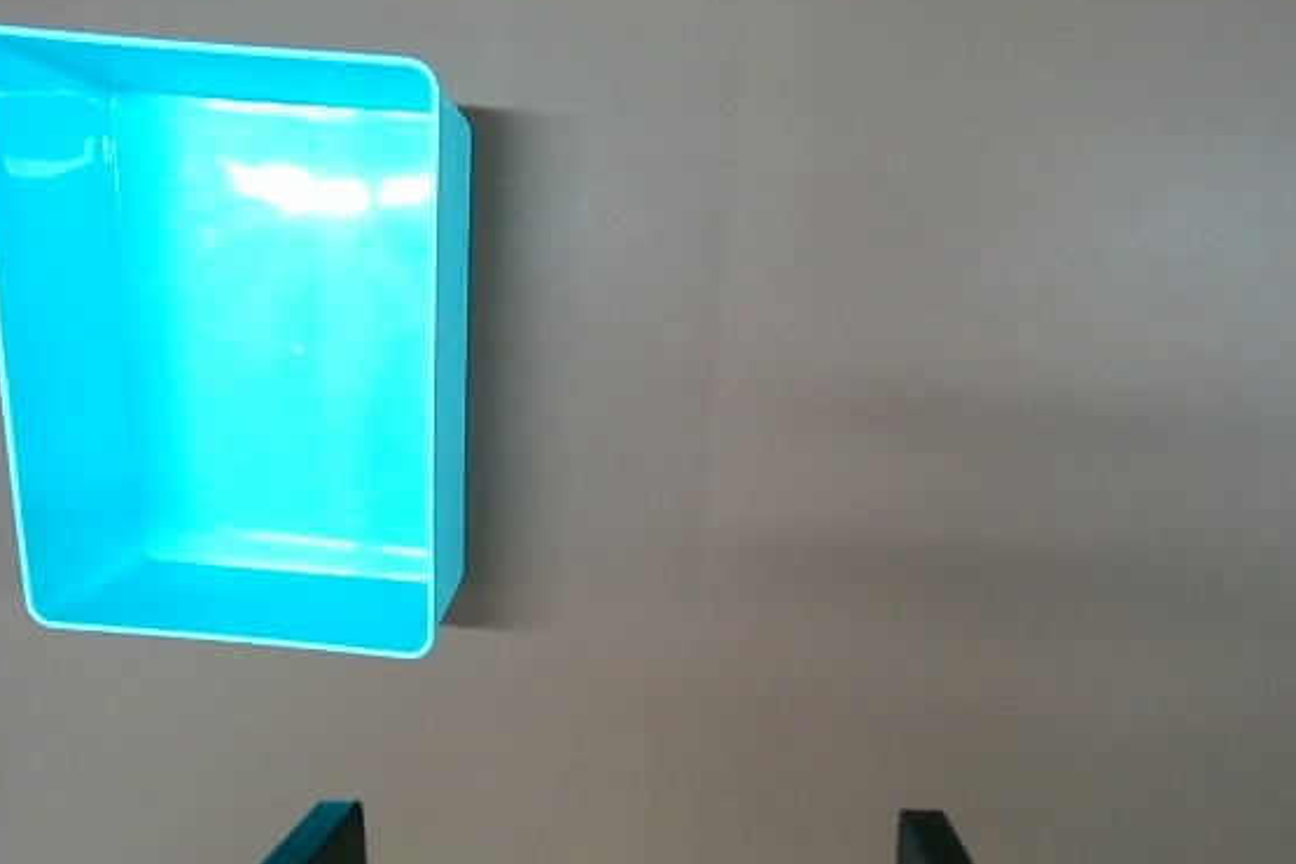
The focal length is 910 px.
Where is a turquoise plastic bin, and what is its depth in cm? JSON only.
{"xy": [227, 227], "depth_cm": 56.2}
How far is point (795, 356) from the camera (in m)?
0.574
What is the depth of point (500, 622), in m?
0.620
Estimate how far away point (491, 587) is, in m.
0.615
